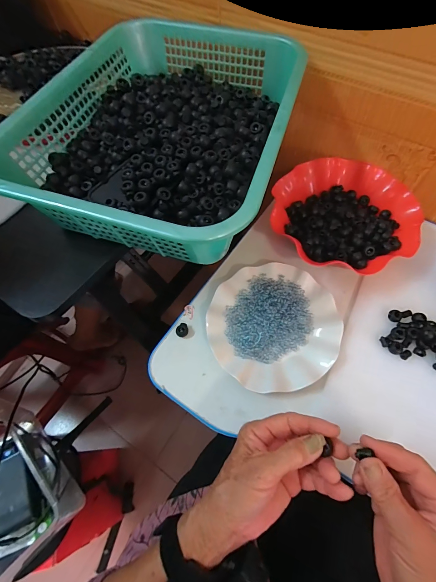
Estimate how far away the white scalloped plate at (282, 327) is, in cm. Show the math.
Endpoints: (205, 327), (343, 327)
Physical size ≈ 19.7 cm
Size in pixels = 343 − 205 = 138 px
Focal length ≈ 280 px
Distance = focal length × physical size / size in pixels = 280 × 19.7 / 138 = 40.0 cm
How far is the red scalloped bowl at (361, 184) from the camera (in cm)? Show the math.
Endpoints: (270, 216), (423, 216)
Physical size ≈ 24.9 cm
Size in pixels = 423 − 270 = 153 px
Distance = focal length × physical size / size in pixels = 280 × 24.9 / 153 = 45.6 cm
